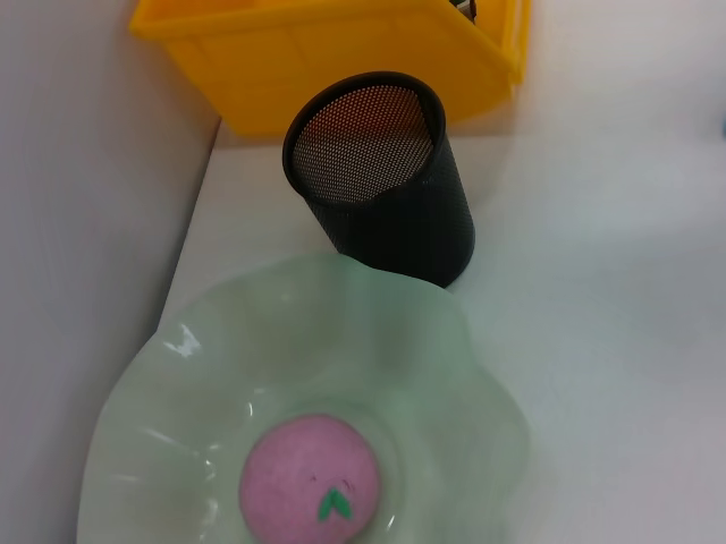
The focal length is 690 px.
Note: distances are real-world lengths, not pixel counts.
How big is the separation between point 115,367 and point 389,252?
0.193m

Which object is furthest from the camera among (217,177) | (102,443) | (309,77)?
(217,177)

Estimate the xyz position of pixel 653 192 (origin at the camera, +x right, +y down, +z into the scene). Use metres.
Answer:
(0.167, -0.047, 0.390)

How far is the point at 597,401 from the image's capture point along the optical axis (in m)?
0.346

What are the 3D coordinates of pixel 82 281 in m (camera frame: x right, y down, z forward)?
(-0.156, 0.003, 0.399)

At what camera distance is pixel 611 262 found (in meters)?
0.378

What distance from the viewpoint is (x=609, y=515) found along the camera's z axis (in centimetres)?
32.2

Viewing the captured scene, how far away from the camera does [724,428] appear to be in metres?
0.323

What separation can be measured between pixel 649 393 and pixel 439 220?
0.133 metres

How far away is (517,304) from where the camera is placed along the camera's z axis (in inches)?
15.10

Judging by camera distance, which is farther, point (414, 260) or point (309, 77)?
point (309, 77)

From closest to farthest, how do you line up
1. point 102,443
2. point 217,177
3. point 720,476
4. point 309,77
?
point 720,476 → point 102,443 → point 309,77 → point 217,177

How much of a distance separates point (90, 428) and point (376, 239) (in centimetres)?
20.8

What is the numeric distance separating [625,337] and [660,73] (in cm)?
17.7

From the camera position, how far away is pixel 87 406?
40.6 centimetres

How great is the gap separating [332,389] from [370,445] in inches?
1.60

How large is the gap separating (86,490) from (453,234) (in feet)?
0.751

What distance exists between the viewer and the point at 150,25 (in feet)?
1.326

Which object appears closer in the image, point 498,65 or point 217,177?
point 498,65

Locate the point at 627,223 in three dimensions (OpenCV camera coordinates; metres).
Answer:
(0.151, -0.029, 0.386)

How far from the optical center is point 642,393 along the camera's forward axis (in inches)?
13.45

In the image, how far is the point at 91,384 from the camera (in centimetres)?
40.8
